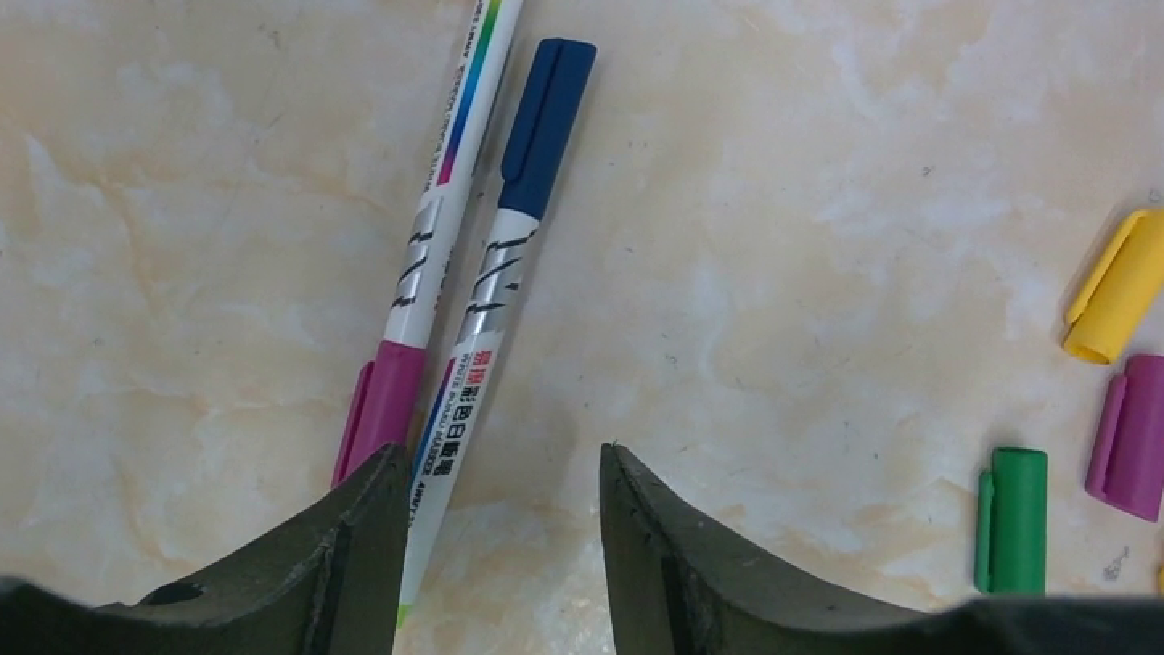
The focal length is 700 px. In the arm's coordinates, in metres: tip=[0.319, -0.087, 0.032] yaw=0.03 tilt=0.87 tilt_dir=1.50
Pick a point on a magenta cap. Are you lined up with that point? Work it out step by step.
Magenta cap: pixel (1132, 444)
Going straight down, the gripper lands at: (495, 453)
Error right in the image: about 0.161 m
Error up in the image: about 0.001 m
Image right, in the arm's axes = (cos(yaw), sin(yaw)) = (cos(0.03), sin(0.03)) = (1.000, 0.030)
Image up, in the arm's axes = (-sin(yaw), cos(yaw)) = (-0.030, 1.000)
Move = error right * image right + error up * image up = 0.161 * (1.000, 0.030) + 0.001 * (-0.030, 1.000) = (0.161, 0.006) m
Target = tip + move = (0.319, -0.087) + (0.161, 0.006) = (0.480, -0.081) m
Length of the move = sqrt(0.161^2 + 0.006^2) = 0.161 m
Lined up (within 0.02 m)? 0.161 >= 0.02, so no
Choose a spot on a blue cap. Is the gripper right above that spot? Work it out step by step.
Blue cap: pixel (565, 58)
Going straight down, the gripper lands at: (495, 453)
Error right in the image: about 0.014 m
Error up in the image: about 0.089 m
Image right, in the arm's axes = (cos(yaw), sin(yaw)) = (cos(0.03), sin(0.03)) = (1.000, 0.030)
Image up, in the arm's axes = (-sin(yaw), cos(yaw)) = (-0.030, 1.000)
Move = error right * image right + error up * image up = 0.014 * (1.000, 0.030) + 0.089 * (-0.030, 1.000) = (0.011, 0.089) m
Target = tip + move = (0.319, -0.087) + (0.011, 0.089) = (0.330, 0.002) m
Length of the move = sqrt(0.011^2 + 0.089^2) = 0.090 m
Lined up (within 0.02 m)? 0.090 >= 0.02, so no
